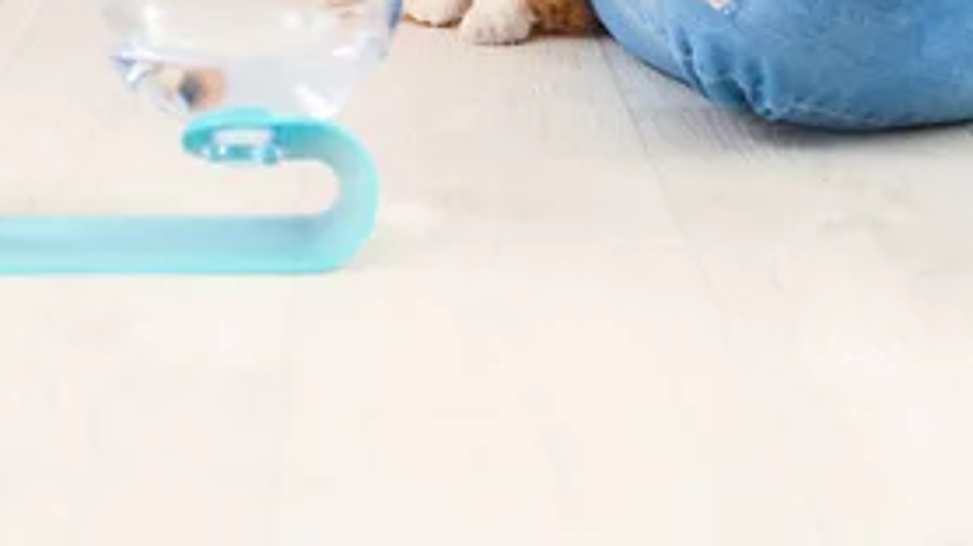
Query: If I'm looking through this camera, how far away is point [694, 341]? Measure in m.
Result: approx. 1.51 metres
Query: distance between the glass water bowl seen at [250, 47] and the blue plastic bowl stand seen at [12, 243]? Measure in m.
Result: approx. 0.15 metres
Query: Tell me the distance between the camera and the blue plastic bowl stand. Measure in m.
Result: approx. 1.58 metres
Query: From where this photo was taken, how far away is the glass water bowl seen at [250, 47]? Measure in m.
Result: approx. 1.57 metres
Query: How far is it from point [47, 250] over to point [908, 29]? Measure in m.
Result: approx. 0.48 metres
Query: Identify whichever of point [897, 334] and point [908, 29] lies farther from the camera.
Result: point [908, 29]
